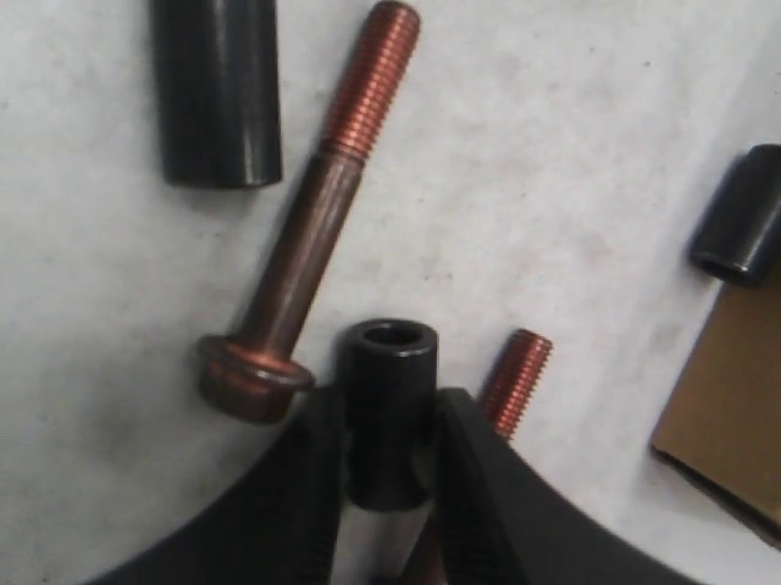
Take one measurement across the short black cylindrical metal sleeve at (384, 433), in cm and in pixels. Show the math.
True size ≈ 3.6 cm
Edge pixels: (382, 511), (388, 319)
Size in the image = √((388 - 382)² + (511 - 319)²) = 192 px
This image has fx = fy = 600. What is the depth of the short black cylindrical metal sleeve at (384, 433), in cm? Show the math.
Depth = focal length · true size / size in the image = 600 · 3.6 / 192 = 11.2 cm
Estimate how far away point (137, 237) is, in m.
0.097
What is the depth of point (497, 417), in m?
0.129
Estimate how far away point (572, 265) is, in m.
0.140
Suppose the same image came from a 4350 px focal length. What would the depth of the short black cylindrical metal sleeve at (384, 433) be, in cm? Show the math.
Depth = focal length · true size / size in the image = 4350 · 3.6 / 192 = 81.6 cm
